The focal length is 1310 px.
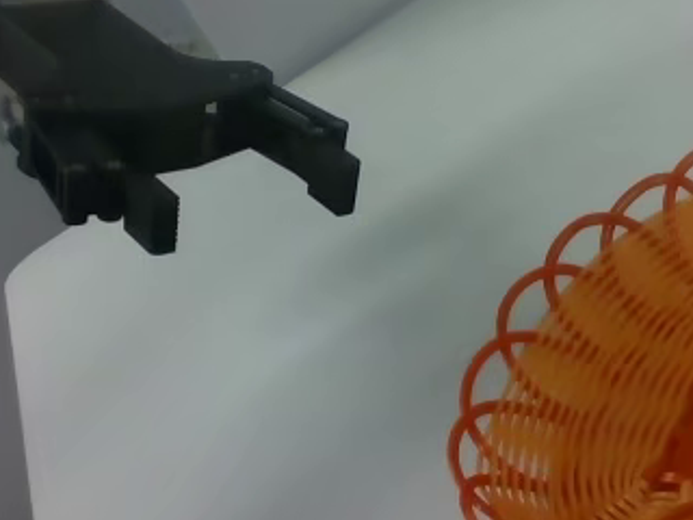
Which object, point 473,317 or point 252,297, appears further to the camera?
point 252,297

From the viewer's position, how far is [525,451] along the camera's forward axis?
1.465 ft

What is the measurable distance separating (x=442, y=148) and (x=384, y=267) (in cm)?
10.4

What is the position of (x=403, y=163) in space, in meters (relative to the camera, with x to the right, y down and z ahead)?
(0.031, -0.053, 0.718)

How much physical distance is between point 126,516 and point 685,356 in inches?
10.05

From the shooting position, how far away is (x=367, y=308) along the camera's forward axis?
605mm

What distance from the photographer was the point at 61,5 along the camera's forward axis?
50.9 centimetres

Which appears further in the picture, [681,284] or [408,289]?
[408,289]

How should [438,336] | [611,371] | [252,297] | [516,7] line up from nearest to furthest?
1. [611,371]
2. [438,336]
3. [252,297]
4. [516,7]

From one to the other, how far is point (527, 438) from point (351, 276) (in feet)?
0.675

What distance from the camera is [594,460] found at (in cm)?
43.4

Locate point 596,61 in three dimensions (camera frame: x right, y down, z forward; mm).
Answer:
(133, -106, 689)

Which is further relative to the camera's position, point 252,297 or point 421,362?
point 252,297

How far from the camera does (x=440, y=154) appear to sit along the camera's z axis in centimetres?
69.9

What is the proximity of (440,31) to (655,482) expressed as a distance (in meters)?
0.502

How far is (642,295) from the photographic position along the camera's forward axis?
470mm

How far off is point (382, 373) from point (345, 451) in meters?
0.045

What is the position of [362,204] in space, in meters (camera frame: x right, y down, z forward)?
(0.009, -0.030, 0.700)

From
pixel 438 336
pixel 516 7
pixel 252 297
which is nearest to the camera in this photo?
pixel 438 336

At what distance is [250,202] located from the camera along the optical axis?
79.2 cm

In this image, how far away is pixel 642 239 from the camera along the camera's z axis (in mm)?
478

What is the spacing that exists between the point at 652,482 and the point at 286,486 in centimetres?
16.3

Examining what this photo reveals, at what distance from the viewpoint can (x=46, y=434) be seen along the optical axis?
683 mm
